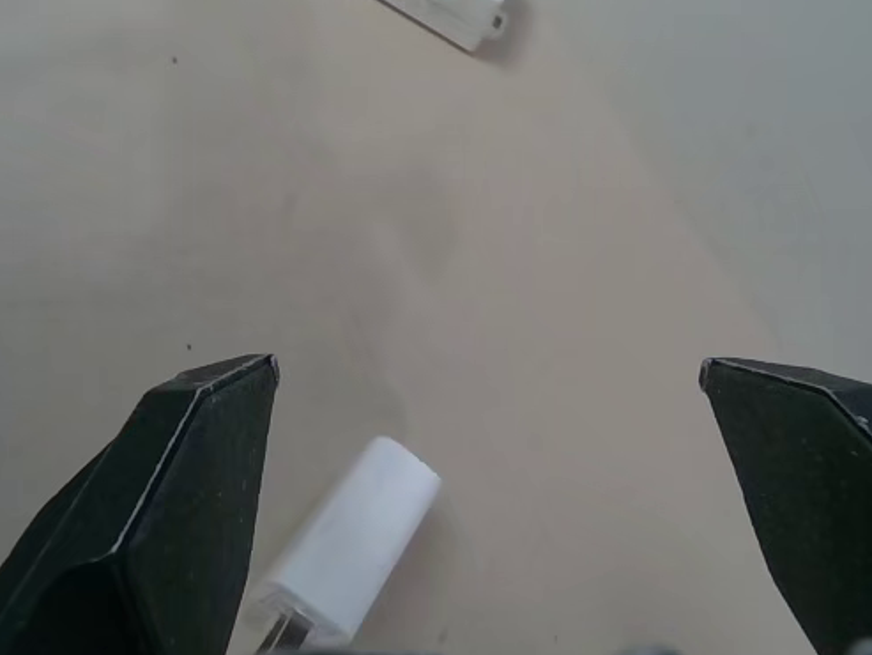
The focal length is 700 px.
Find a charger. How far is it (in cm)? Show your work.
Location: (352, 535)
Opposite edges: (302, 529), (380, 589)
Span in the image = √((380 − 302)² + (589 − 529)²) = 98 px
Real span ≈ 2.5 cm
Depth = focal length × real span ÷ span in the image = 700 × 2.5 ÷ 98 = 17.9 cm
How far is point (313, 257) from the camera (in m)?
0.239
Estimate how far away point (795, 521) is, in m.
0.080
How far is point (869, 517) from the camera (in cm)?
6.8
